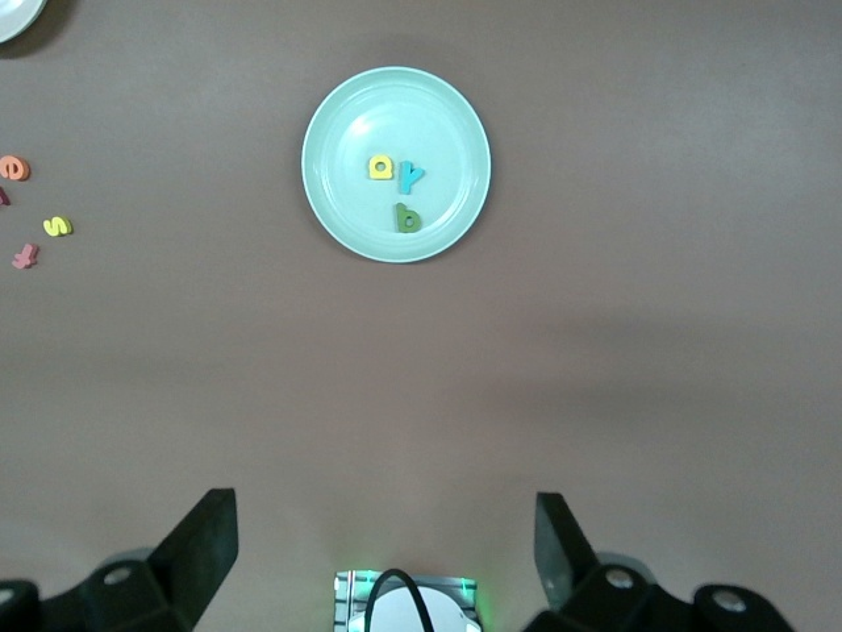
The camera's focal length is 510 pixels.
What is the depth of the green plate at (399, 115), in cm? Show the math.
True size: about 19.8 cm
Edge pixels: (328, 96), (464, 232)
Apparent size = sqrt((464 - 328)^2 + (232 - 96)^2) = 192 px
Distance from the camera = focal length * true size / apparent size = 510 * 19.8 / 192 = 52.6 cm
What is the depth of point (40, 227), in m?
0.576
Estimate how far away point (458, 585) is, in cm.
70.9
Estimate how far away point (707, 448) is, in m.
0.652
